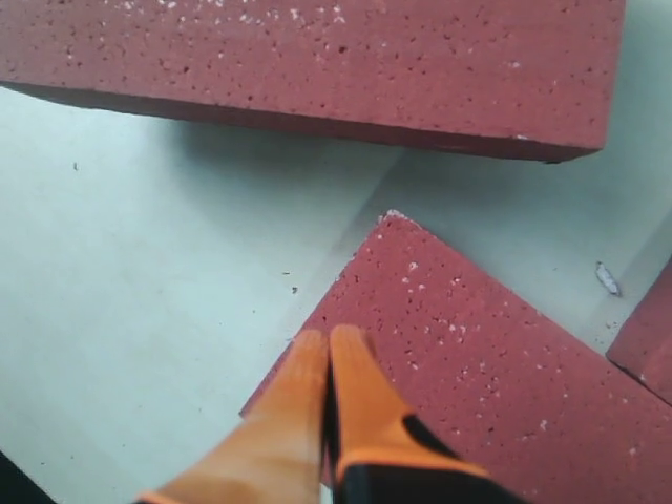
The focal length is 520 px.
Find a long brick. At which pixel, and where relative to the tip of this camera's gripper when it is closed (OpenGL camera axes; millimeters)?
(316, 63), offset (-6, 92, -67)

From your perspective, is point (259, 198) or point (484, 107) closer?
point (484, 107)

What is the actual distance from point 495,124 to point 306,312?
0.152 m

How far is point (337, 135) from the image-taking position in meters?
0.221

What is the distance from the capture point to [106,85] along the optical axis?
197 mm

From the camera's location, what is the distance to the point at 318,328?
0.235 metres

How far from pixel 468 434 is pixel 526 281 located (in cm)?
8.7

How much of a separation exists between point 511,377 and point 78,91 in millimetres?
212

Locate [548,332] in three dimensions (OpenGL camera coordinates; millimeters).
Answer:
(91, -43, -221)

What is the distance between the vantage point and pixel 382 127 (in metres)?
0.188

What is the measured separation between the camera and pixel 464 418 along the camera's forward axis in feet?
0.741

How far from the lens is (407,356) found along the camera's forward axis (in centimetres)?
22.9

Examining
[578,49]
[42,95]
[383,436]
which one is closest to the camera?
[383,436]

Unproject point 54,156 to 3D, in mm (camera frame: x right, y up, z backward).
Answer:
(-163, 43, -304)

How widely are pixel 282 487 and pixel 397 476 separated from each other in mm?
14

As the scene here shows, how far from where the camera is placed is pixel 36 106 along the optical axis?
1.002ft

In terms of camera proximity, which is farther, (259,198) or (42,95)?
(259,198)

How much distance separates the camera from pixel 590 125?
175 millimetres
